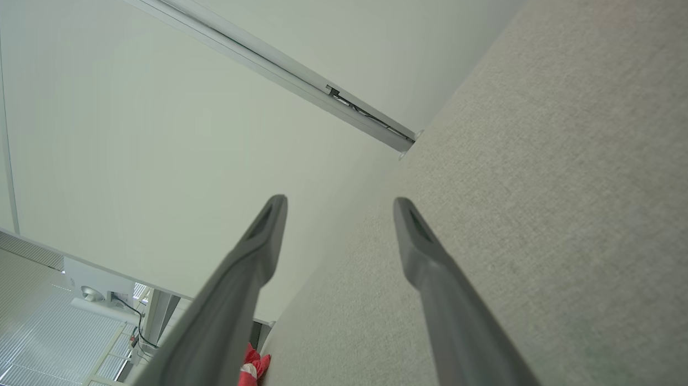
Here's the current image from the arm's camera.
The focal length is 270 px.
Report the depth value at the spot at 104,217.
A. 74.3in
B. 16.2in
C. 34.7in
C. 34.7in
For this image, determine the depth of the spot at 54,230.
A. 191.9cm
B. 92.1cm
B. 92.1cm
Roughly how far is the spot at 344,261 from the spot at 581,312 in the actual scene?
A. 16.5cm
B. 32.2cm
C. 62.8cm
B. 32.2cm
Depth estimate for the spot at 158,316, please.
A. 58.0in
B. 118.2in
A. 58.0in
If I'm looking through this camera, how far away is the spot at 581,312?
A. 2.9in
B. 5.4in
B. 5.4in
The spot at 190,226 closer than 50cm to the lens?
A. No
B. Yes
A. No
